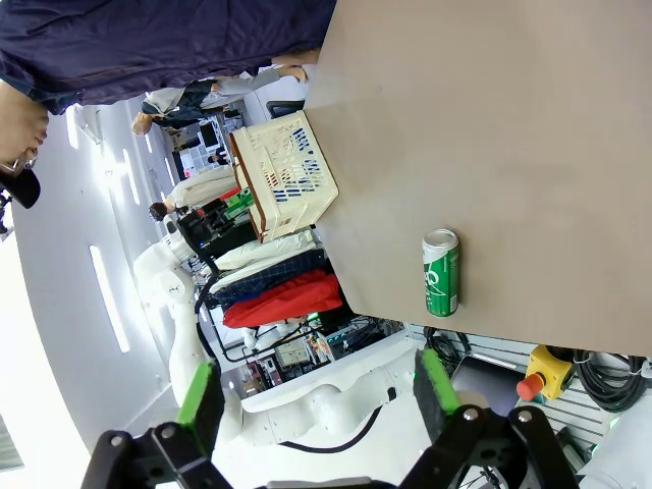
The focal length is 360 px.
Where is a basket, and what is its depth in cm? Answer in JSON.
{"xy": [281, 165], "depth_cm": 88.0}
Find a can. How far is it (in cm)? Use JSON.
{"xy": [440, 245], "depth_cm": 48.9}
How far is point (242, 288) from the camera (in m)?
2.236
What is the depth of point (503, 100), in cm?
31.6
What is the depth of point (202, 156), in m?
5.426
